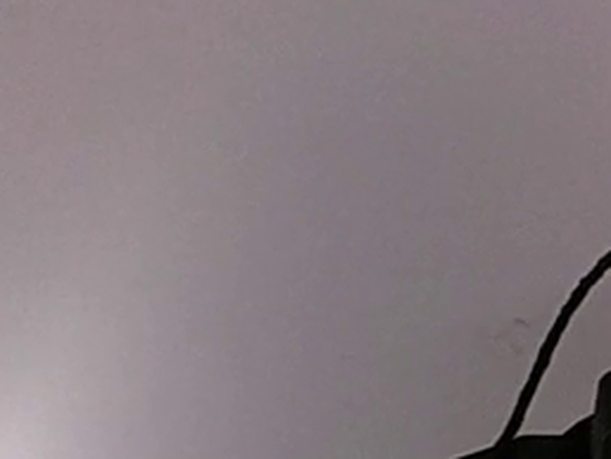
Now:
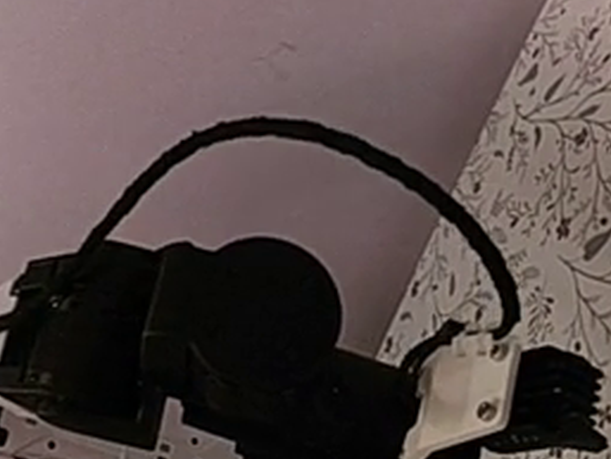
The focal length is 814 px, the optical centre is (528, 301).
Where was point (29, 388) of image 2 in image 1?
moved
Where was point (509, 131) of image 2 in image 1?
out of view
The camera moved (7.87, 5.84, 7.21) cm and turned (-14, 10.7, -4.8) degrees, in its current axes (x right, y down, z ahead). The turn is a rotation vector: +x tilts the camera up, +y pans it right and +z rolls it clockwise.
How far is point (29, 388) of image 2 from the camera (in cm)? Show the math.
In image 1: it moved, so can't triangulate
Estimated depth ≈ 30.5 cm
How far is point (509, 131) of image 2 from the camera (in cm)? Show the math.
In image 1: out of view, so can't triangulate
Estimated depth ≈ 72.5 cm
